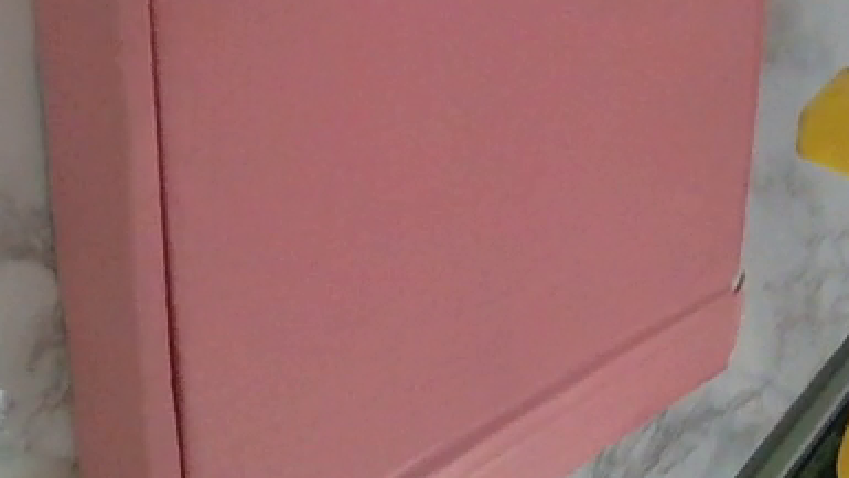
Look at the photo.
[request] Check whether the creases sits less than 4 in away from the jaw tips.
[reply] yes
